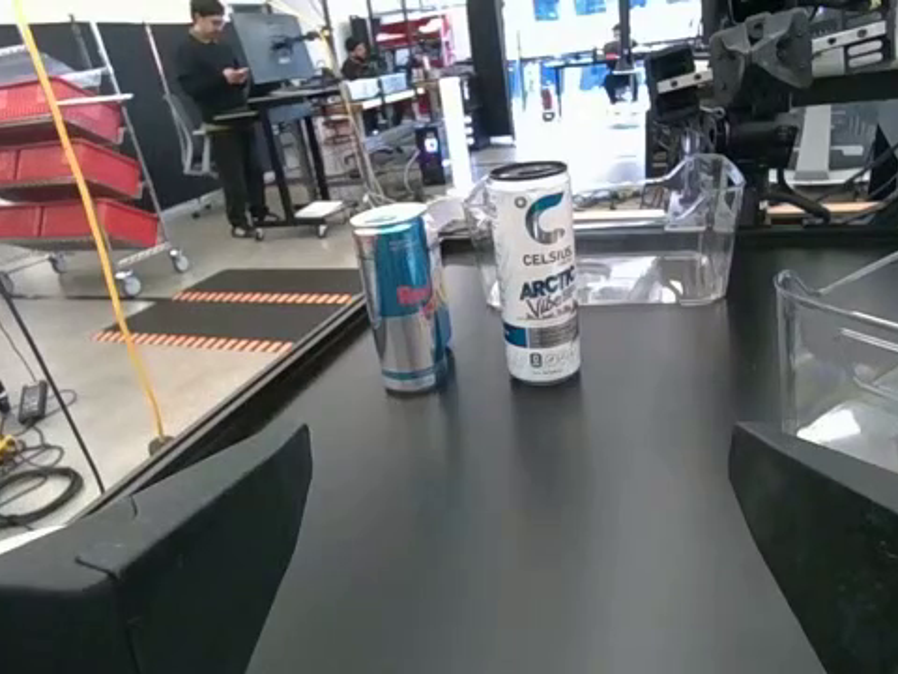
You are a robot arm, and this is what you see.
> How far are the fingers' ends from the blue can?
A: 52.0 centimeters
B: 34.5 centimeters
B
